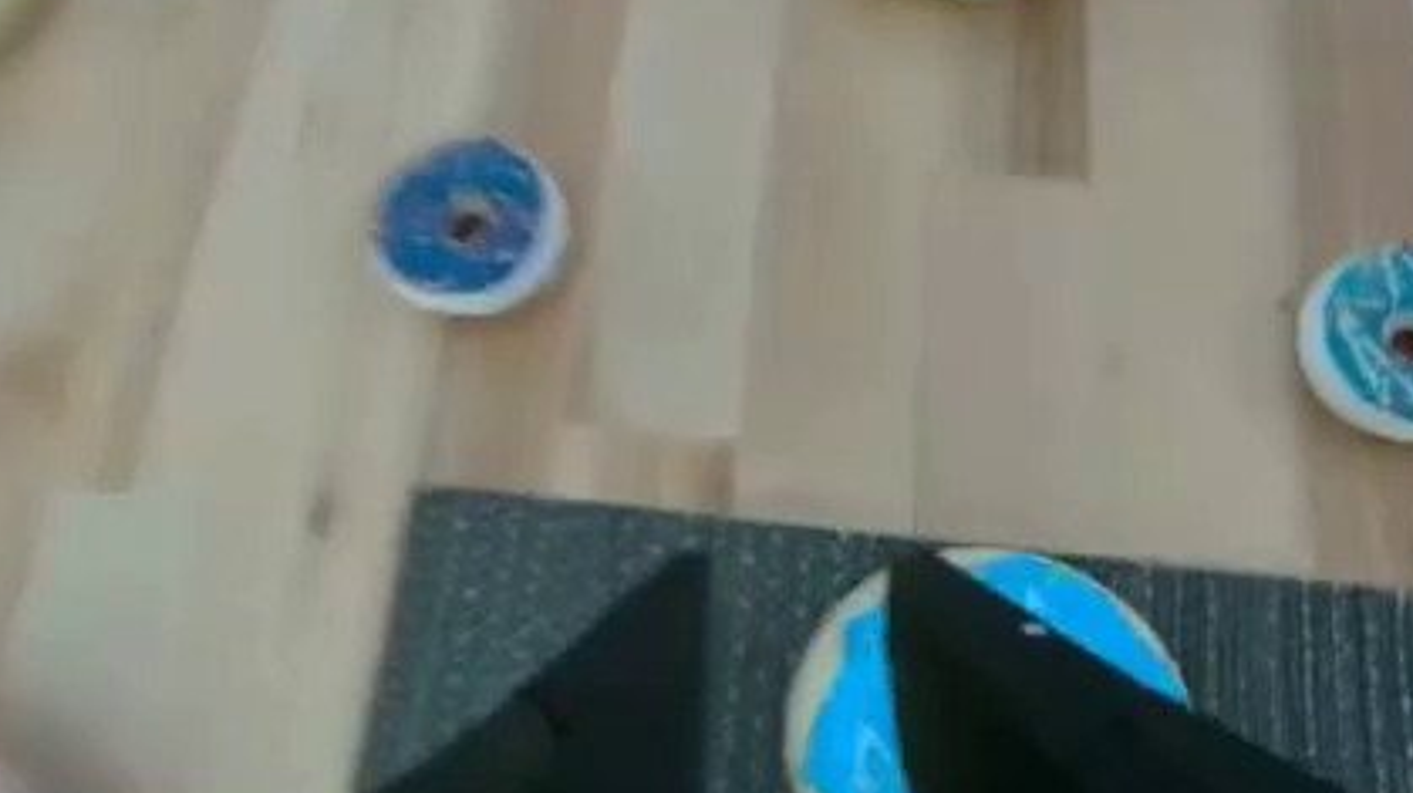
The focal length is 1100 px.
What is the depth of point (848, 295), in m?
0.28
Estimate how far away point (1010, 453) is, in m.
0.27
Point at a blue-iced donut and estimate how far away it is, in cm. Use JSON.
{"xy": [1411, 322], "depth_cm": 25.5}
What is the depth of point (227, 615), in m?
0.27
